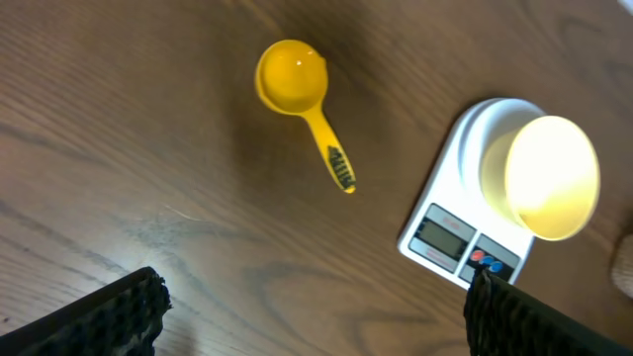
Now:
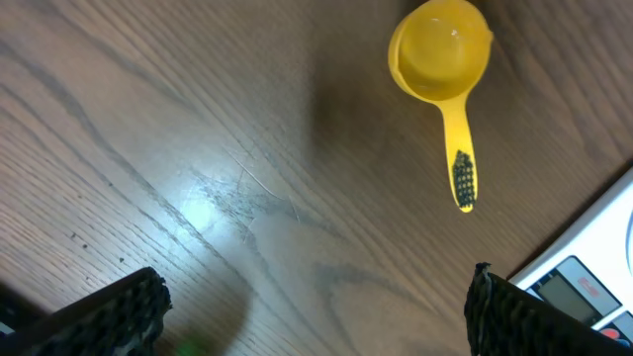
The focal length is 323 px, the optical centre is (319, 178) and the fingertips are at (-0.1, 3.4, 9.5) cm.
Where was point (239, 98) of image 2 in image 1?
[141, 145]
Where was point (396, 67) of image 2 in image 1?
[262, 94]
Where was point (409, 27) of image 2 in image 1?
[264, 64]
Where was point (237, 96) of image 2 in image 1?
[139, 143]
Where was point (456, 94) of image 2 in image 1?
[313, 105]
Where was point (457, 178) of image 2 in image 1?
[334, 167]
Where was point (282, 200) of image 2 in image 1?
[199, 221]
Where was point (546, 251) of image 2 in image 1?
[416, 207]
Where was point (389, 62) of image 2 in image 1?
[257, 92]
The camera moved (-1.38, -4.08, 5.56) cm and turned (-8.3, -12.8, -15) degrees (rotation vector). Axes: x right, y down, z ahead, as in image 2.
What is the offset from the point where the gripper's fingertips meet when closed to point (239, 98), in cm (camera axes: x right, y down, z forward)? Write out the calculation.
Same point in image 1: (141, 145)
Lens distortion: small
With the camera's turn undone = (141, 145) rotated by (8.3, 12.8, 15) degrees = (240, 68)
Disparity in y = 68 - 98 = -30 px
Pixels from centre = 68 - 178 = -110 px
Depth = (focal length * move down - pixels from centre * move ahead) / disparity = (323 * (-4.08) - (-110) * 5.56) / (-30) = (-1317.84 - (-611.6)) / (-30) = -706.24 / (-30) = 23.5 cm
Right of the camera = (x - centre x) * depth / focal length = (239 - 319) * 23.5 / 323 = -5.8 cm
Down from the camera = (y - centre y) * depth / focal length = (98 - 178) * 23.5 / 323 = -5.8 cm
Offset = (right, down, depth) - fingertips = (-5.8, -5.8, 23.5) - (-0.1, 3.4, 9.5) = (-5.7, -9.2, 14.0) cm
Between the fingers? no
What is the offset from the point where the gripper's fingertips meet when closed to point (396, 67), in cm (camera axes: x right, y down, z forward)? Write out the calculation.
Same point in image 1: (262, 94)
Lens distortion: small
With the camera's turn undone = (262, 94) rotated by (8.3, 12.8, 15) degrees = (364, 40)
Disparity in x = 364 - 396 = -32 px
Pixels from centre = 364 - 319 = 45 px
Depth = (focal length * move right - pixels from centre * move ahead) / disparity = (323 * (-1.38) - 45 * 5.56) / (-32) = (-445.74 - 250.2) / (-32) = -695.94 / (-32) = 21.7 cm
Right of the camera = (x - centre x) * depth / focal length = (396 - 319) * 21.7 / 323 = 5.2 cm
Down from the camera = (y - centre y) * depth / focal length = (67 - 178) * 21.7 / 323 = -7.5 cm
Offset = (right, down, depth) - fingertips = (5.2, -7.5, 21.7) - (-0.1, 3.4, 9.5) = (5.3, -10.9, 12.2) cm
Between the fingers? no
